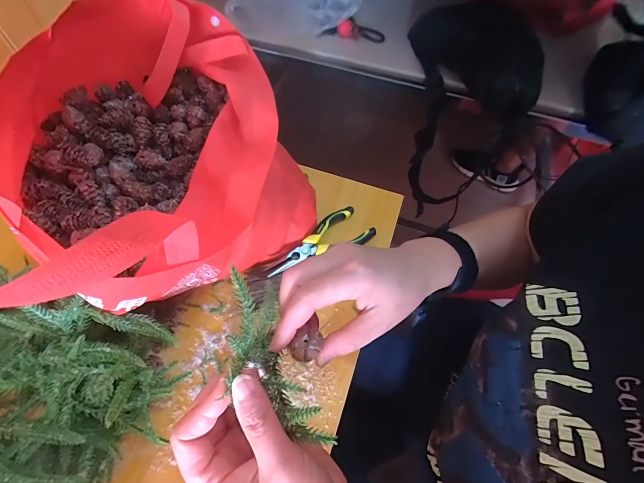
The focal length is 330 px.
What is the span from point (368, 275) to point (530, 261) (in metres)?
0.20

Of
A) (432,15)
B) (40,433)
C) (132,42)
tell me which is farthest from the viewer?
(432,15)

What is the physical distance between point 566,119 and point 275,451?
25.89 inches

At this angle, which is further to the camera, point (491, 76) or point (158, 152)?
point (491, 76)

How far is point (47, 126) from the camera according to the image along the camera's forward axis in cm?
38.9

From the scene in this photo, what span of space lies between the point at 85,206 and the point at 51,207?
0.098ft

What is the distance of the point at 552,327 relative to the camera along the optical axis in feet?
0.71

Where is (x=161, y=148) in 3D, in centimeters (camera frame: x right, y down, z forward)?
(-20.9, -12.2, 42.5)

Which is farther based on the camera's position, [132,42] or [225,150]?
[132,42]

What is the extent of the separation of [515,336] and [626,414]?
66mm

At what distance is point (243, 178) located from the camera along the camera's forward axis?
329 mm

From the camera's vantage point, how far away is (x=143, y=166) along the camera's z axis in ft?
1.32

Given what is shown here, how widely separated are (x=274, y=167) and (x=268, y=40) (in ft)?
1.28

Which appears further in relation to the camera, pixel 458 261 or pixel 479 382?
pixel 458 261

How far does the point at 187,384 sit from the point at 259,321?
0.10 m

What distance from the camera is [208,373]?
0.36m

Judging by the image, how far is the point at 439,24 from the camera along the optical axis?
1.874 feet

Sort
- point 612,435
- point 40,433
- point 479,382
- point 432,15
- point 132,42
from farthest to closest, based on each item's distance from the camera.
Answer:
point 432,15
point 132,42
point 40,433
point 479,382
point 612,435

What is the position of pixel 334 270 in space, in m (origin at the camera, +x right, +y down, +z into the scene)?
(0.008, 0.019, 0.215)

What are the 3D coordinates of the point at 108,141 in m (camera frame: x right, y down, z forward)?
(-0.258, -0.120, 0.393)

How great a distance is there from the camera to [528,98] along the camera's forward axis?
0.62 metres

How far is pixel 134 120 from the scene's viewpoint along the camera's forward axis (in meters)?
0.41

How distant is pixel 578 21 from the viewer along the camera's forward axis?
735 mm
